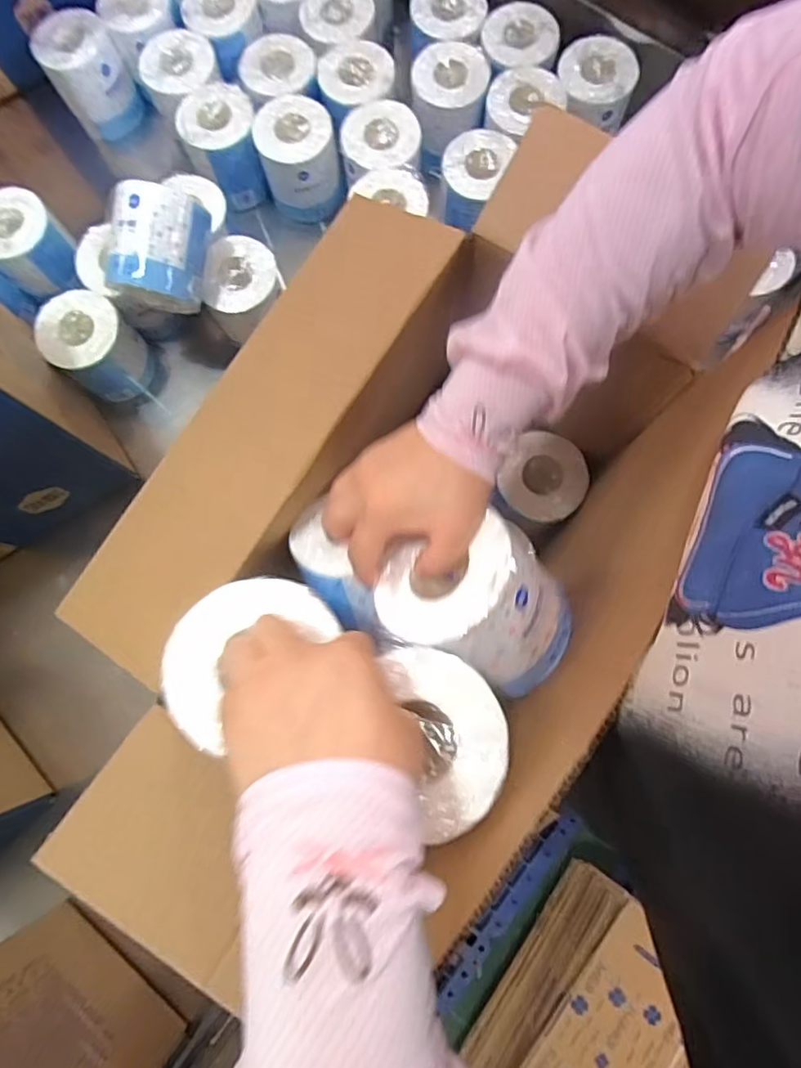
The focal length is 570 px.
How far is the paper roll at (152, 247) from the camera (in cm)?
64.1
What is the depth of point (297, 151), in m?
0.74
